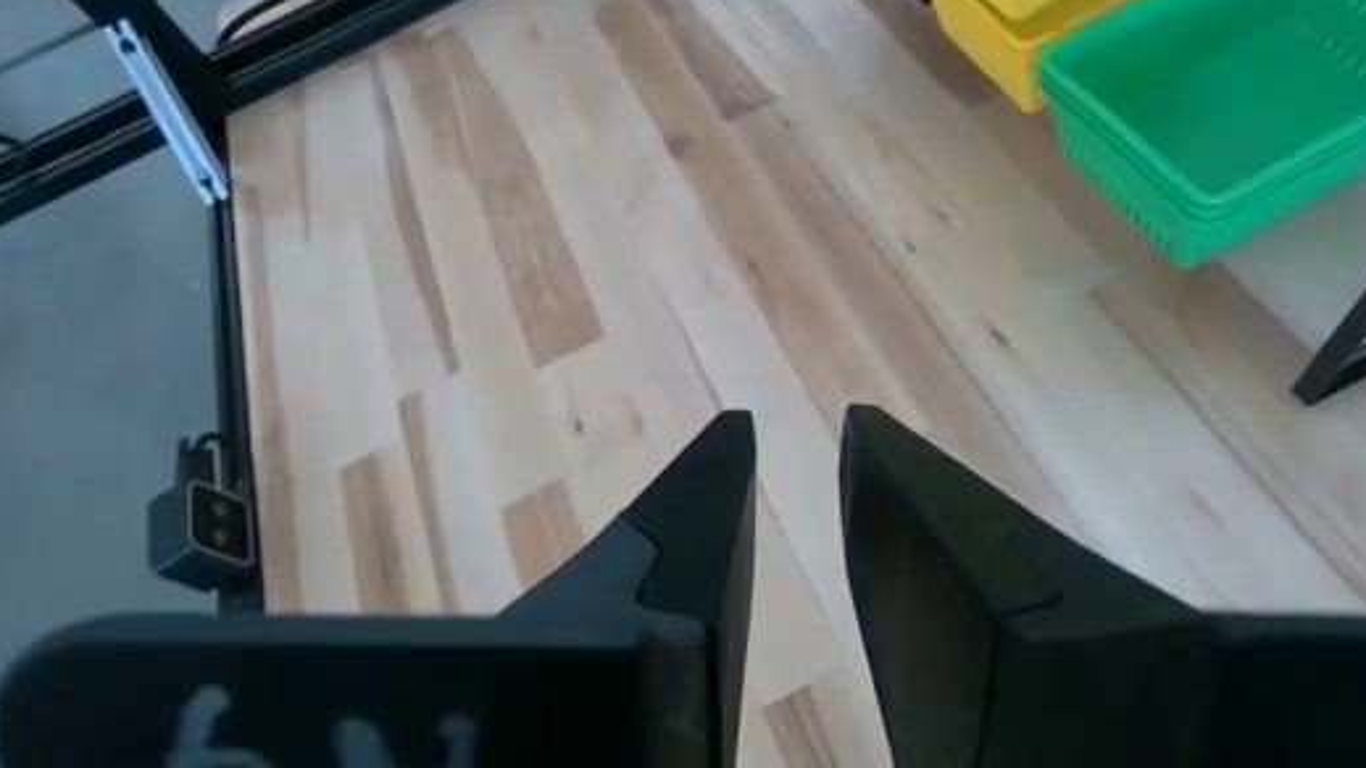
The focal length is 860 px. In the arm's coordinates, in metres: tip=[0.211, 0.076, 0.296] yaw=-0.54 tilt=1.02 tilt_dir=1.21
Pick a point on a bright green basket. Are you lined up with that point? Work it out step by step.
Bright green basket: at (1269, 74)
Going straight down, the gripper lands: below the picture
Error right in the picture ≈ 0.207 m
Error up in the picture ≈ 0.293 m
Picture right, in the arm's axes = (cos(yaw), sin(yaw)) = (cos(-0.54), sin(-0.54)) = (0.858, -0.514)
Picture up, in the arm's axes = (-sin(yaw), cos(yaw)) = (0.514, 0.858)
Move = error right × picture right + error up × picture up = 0.207 × (0.858, -0.514) + 0.293 × (0.514, 0.858) = (0.328, 0.145) m
Goal = tip + move = (0.211, 0.076) + (0.328, 0.145) = (0.539, 0.221) m
Distance to move = √(0.328² + 0.145²) = 0.359 m
Lined up (within 0.02 m)? 0.359 ≥ 0.02, so no
